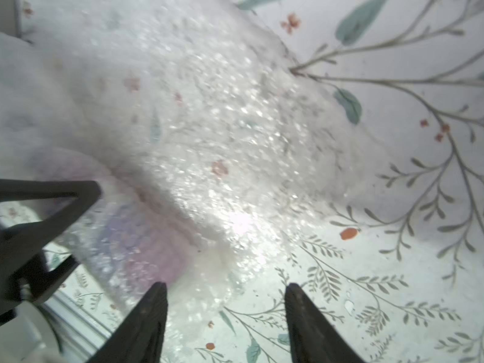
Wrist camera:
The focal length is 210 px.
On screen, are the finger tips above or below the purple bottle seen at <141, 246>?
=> below
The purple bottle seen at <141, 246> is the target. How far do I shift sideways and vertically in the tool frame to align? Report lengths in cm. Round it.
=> left by 6 cm; down by 2 cm
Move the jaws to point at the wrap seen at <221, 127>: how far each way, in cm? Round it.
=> left by 1 cm; up by 5 cm
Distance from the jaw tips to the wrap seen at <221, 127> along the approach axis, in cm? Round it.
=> 9 cm
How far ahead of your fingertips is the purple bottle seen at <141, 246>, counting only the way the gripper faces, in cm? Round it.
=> 5 cm
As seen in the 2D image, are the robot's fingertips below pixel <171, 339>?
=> no
